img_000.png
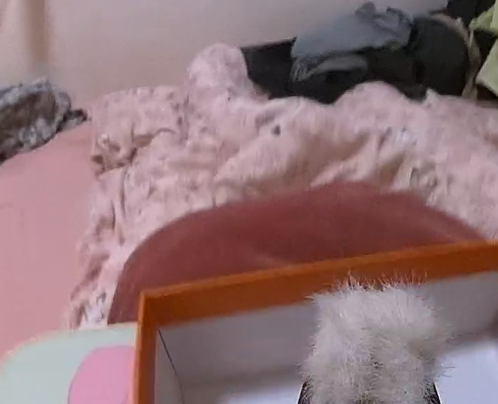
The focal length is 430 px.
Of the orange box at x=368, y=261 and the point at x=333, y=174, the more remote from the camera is the point at x=333, y=174.
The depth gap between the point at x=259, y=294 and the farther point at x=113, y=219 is 49.2 centimeters.
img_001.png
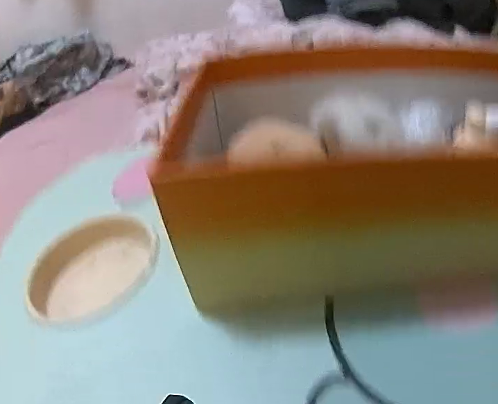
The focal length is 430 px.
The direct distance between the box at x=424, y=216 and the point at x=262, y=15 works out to 90.6 centimeters.
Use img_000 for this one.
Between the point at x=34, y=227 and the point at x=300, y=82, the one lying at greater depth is the point at x=300, y=82.
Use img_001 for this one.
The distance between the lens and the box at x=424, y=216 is 13.5 centimeters.
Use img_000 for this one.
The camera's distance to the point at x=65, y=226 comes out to 73.4 centimeters.
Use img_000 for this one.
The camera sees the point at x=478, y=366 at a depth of 18.6 centimeters.
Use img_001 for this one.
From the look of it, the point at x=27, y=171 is 85.1 centimeters from the camera.
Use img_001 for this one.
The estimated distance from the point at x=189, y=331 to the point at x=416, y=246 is 9.4 centimeters.
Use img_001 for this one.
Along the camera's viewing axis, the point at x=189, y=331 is 16.5 centimeters out.
